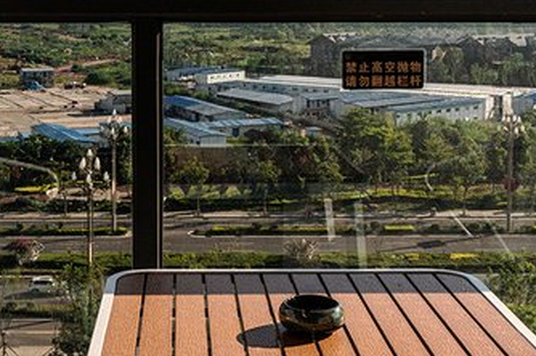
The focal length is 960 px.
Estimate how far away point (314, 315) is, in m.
1.884
